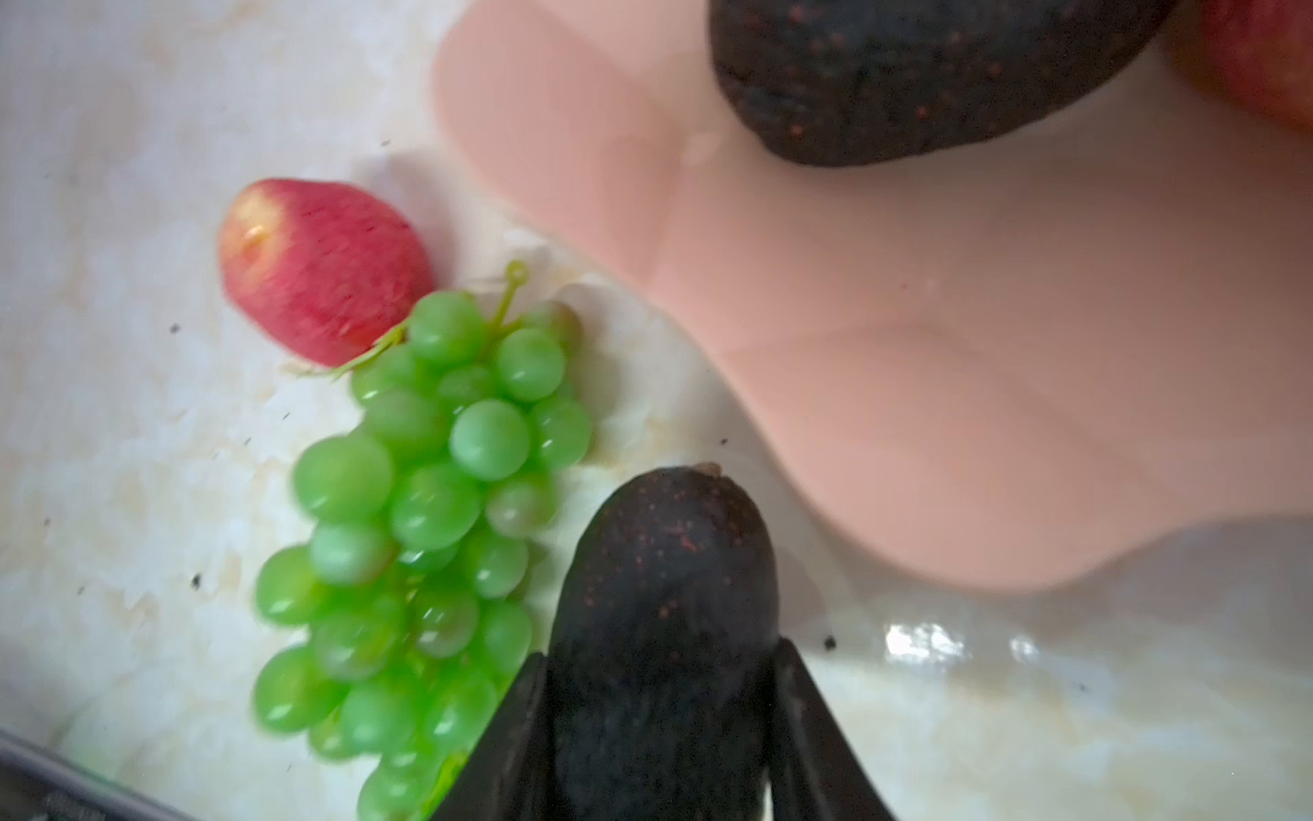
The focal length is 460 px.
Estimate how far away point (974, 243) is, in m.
0.102
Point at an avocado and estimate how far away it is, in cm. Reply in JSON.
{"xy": [850, 81], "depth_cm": 8.2}
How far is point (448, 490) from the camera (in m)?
0.104
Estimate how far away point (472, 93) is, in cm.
8.2
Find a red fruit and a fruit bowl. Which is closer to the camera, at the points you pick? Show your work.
Red fruit: pixel (325, 269), depth ≈ 12.6 cm
Fruit bowl: pixel (1005, 332), depth ≈ 9.0 cm
Depths: 9.0 < 12.6
Answer: fruit bowl
